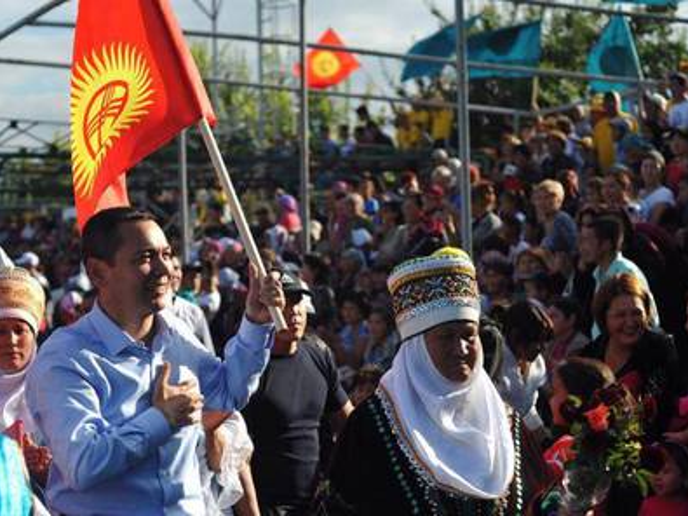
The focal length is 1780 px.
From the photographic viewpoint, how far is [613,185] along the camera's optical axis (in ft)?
42.7

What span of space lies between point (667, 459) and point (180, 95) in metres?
2.43

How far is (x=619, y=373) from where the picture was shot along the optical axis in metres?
8.10

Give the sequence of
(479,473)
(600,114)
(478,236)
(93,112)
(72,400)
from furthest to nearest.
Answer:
(600,114) > (478,236) > (93,112) > (479,473) > (72,400)

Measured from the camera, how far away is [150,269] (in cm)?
528

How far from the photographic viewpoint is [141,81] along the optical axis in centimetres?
743

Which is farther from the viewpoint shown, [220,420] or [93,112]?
[93,112]

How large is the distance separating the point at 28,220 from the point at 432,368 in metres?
27.5

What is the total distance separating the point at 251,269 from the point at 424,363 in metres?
0.70

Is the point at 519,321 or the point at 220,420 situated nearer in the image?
the point at 220,420

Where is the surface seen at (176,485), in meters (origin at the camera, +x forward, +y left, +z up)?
(5.16, 0.48, -0.66)

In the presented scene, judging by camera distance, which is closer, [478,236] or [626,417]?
[626,417]

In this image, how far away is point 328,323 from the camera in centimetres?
1342

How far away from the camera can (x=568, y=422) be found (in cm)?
643

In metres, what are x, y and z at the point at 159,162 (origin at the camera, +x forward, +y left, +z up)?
(26.11, 2.71, 1.39)

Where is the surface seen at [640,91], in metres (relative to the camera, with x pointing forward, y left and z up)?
(19.64, -3.25, 1.82)

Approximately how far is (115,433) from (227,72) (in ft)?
146

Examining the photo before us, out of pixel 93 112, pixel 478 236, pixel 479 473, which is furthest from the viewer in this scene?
pixel 478 236

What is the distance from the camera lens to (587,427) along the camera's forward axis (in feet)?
19.2

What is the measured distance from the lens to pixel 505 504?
605 centimetres

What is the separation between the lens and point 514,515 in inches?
239

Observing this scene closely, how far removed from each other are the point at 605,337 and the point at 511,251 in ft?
16.2

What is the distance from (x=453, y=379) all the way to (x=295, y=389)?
2.34 meters
